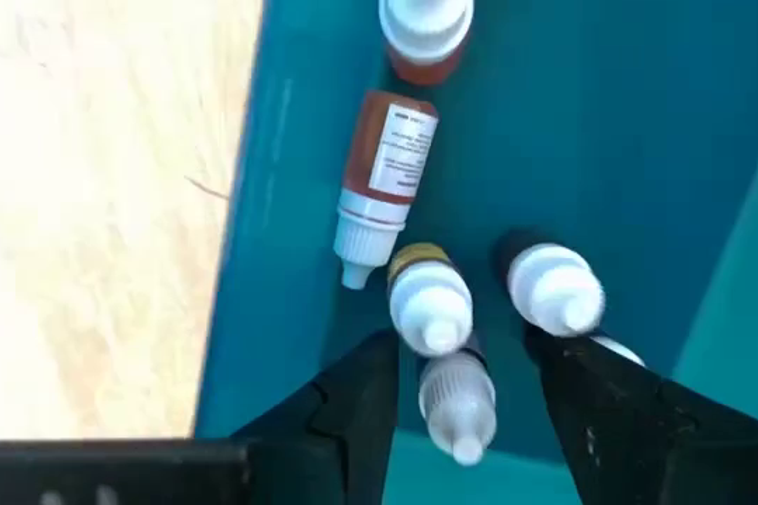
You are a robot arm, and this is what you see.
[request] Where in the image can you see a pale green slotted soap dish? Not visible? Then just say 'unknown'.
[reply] unknown
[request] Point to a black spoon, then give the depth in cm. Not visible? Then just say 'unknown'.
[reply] unknown
